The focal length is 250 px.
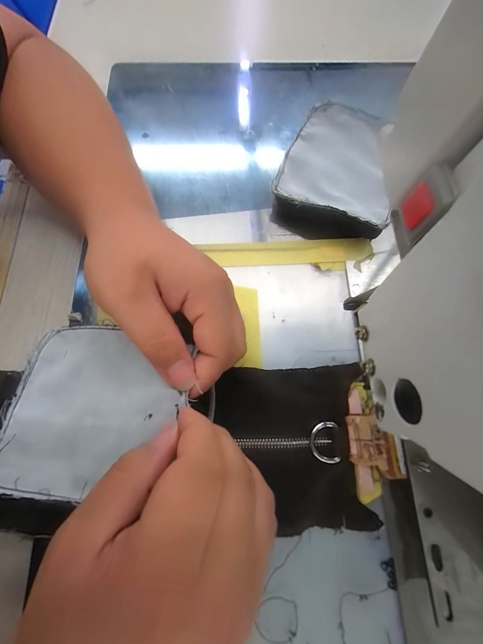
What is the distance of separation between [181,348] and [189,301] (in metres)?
0.03

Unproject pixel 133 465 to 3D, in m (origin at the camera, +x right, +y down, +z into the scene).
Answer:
(-0.052, 0.069, 0.122)

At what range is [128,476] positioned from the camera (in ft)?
0.39

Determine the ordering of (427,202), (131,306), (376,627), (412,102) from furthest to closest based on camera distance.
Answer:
(412,102) → (376,627) → (131,306) → (427,202)

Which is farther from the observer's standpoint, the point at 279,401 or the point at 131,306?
the point at 279,401

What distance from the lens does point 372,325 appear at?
13.8 centimetres

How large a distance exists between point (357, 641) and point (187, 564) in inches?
7.03

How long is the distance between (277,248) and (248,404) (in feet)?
0.49

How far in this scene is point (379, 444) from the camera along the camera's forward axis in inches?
7.50

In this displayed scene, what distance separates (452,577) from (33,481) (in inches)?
10.78

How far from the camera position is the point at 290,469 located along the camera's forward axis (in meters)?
0.19

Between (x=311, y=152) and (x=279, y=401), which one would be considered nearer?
(x=279, y=401)

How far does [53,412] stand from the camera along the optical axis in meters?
0.18

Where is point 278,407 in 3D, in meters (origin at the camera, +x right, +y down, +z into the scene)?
(0.030, 0.068, 0.201)

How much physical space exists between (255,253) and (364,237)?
0.10 metres

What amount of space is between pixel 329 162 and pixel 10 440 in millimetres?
358

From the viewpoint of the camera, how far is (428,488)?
0.18 m

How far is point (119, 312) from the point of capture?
0.14 meters

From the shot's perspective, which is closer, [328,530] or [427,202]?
[427,202]

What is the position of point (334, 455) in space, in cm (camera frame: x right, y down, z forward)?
(7.1, 10.1, 19.2)

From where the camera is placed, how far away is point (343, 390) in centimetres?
20.6

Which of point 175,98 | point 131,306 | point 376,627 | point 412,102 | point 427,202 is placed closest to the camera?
point 427,202

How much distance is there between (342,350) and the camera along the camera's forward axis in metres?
0.22
